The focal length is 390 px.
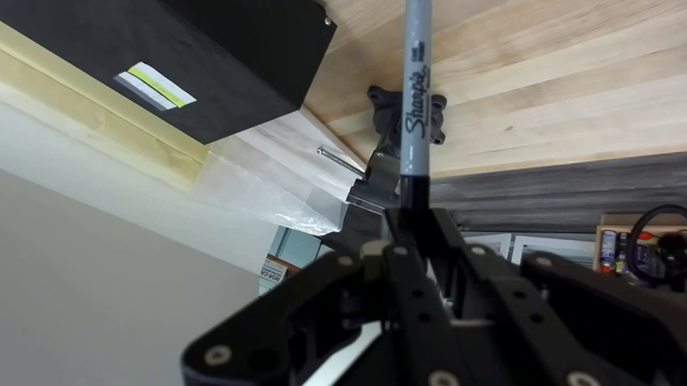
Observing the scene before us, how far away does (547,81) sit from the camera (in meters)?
0.486

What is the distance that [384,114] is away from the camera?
0.611 meters

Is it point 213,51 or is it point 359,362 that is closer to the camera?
point 359,362

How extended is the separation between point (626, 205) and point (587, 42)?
2.300 m

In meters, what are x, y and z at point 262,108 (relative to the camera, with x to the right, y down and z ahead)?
(-0.101, -0.103, 0.473)

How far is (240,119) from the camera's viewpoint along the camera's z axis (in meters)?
0.518

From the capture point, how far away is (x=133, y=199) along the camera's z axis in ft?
3.055

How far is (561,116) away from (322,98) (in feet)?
1.215

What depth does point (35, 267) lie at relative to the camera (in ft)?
2.751

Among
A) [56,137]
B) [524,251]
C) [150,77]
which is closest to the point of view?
[150,77]

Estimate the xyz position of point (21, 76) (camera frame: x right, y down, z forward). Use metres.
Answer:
(-0.593, -0.216, 0.721)

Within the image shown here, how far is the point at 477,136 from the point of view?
0.635 m

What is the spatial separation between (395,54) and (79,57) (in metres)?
0.413

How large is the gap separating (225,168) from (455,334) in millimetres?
825

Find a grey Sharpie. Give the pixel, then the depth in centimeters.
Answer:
(416, 102), 16.0 centimeters

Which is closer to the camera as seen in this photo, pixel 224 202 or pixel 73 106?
pixel 73 106

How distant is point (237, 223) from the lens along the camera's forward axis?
3.537ft

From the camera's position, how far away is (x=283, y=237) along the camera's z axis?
15.261 feet
